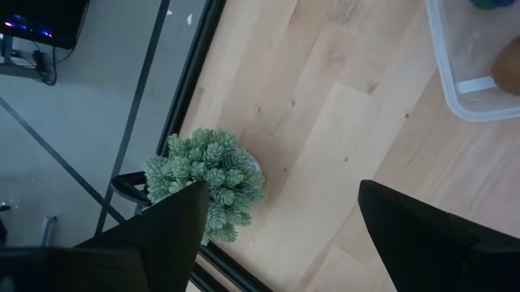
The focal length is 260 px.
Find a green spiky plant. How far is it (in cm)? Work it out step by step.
Location: (206, 158)
Edges: (168, 146), (250, 221)
Apparent span = sqrt((250 - 168)**2 + (221 - 146)**2) = 111 px
Physical span ~ 13.2 cm
Depth = focal length * physical span / apparent span = 260 * 13.2 / 111 = 30.9 cm
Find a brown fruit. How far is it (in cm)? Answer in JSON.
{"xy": [506, 67], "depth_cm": 22.2}
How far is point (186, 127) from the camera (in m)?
0.446
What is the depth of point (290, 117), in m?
0.360
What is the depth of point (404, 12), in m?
0.292
